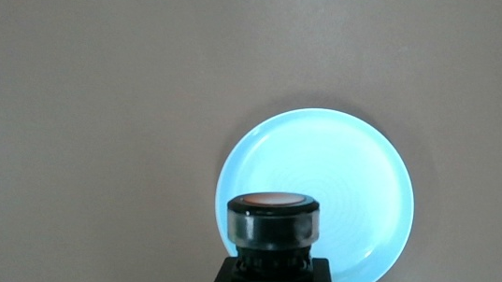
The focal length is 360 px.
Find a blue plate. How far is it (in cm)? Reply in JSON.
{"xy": [321, 154], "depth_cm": 34.7}
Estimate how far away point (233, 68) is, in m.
0.349
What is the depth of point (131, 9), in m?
0.348
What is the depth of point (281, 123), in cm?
34.1
